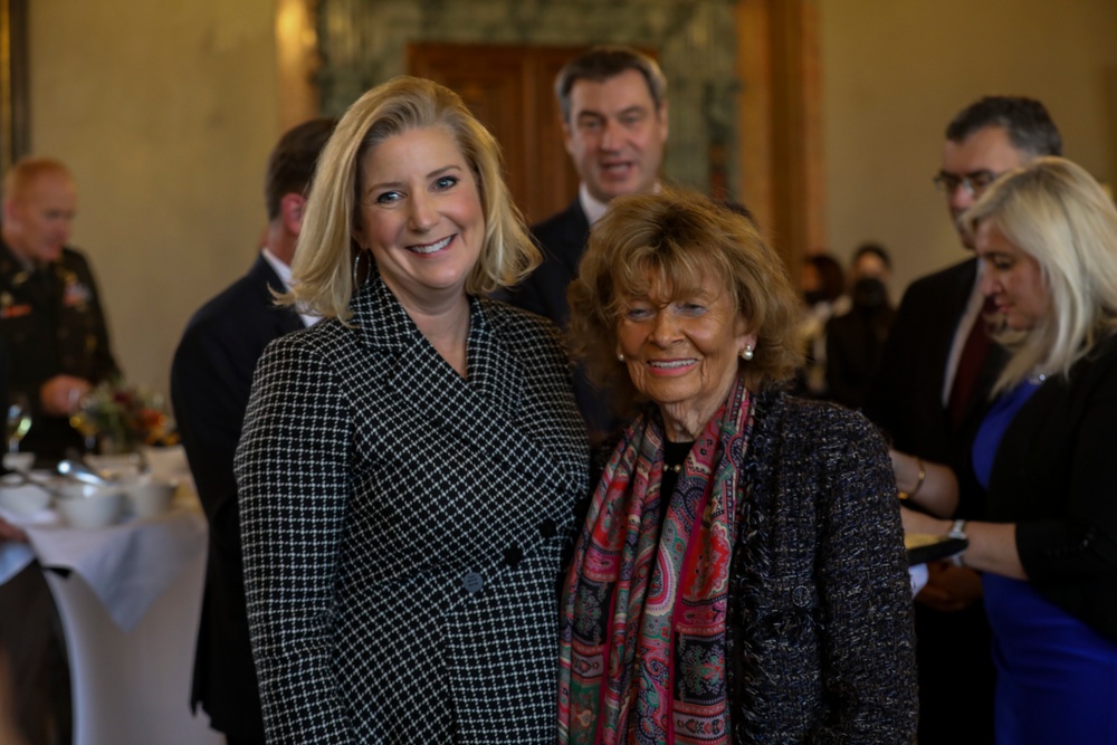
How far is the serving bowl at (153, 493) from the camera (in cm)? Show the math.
Edge pixels: (124, 487), (176, 487)
Real span across the view ≈ 16.2 cm
Apparent span = 176 − 124 = 52 px
Focal length ≈ 1200 px
Distance from the camera = focal length × real span ÷ apparent span = 1200 × 16.2 ÷ 52 = 373.8 cm
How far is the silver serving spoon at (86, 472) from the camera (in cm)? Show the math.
Edge pixels: (57, 464), (109, 484)
Real span across the view ≈ 18.0 cm
Apparent span = √((109 − 57)² + (484 − 464)²) = 56 px
Distance from the camera = focal length × real span ÷ apparent span = 1200 × 18.0 ÷ 56 = 385.7 cm
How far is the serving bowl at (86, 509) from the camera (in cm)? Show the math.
Edge pixels: (55, 504), (125, 504)
Real span across the view ≈ 20.6 cm
Apparent span = 125 − 55 = 70 px
Distance from the camera = focal length × real span ÷ apparent span = 1200 × 20.6 ÷ 70 = 353.1 cm
